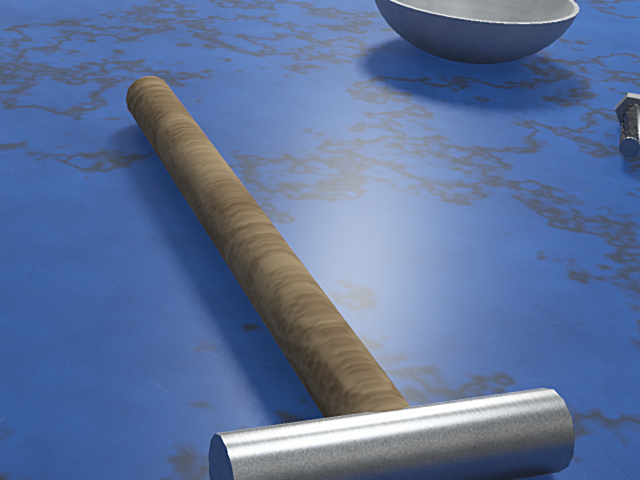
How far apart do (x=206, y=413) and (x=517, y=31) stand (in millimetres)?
433

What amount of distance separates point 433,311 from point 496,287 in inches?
1.52

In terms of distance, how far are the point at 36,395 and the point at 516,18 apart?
55.6 cm

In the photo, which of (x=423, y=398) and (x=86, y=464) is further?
(x=423, y=398)

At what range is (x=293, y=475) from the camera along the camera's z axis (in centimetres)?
32.9

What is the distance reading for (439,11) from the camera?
2.798 feet

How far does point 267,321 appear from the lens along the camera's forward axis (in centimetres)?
42.3

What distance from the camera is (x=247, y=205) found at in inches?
18.91

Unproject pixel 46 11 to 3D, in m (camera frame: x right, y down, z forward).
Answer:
(-0.188, -0.157, 0.803)

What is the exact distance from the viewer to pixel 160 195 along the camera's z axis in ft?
1.78

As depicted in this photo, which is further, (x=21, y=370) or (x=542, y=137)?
(x=542, y=137)

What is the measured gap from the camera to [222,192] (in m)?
0.49

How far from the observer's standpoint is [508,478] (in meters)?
0.36

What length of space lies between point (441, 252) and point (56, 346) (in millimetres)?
181

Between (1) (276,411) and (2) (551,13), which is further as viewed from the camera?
(2) (551,13)

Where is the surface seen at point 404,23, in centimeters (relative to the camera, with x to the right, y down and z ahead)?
(5.5, -14.1, 76.2)

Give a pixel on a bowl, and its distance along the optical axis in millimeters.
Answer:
(479, 34), 741 millimeters

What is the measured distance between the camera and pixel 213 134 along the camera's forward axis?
62.1 cm
